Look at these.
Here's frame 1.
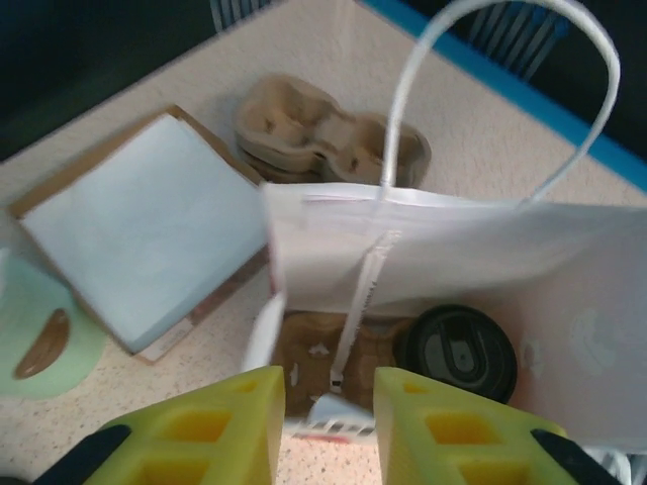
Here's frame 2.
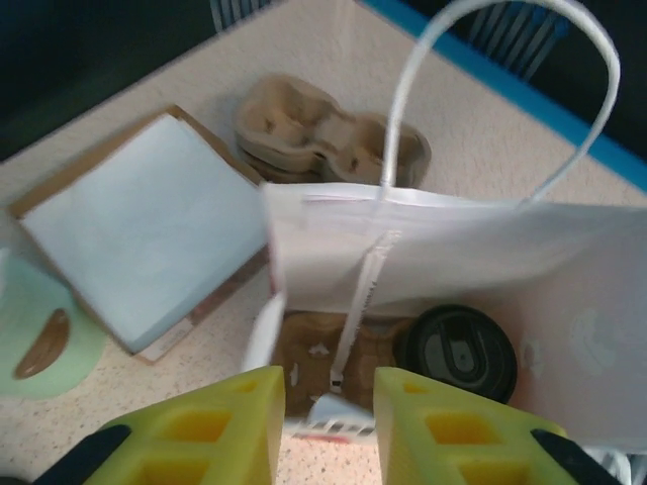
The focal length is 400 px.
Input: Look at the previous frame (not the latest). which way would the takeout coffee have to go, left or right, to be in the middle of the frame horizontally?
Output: left
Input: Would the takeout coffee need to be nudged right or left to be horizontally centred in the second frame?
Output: left
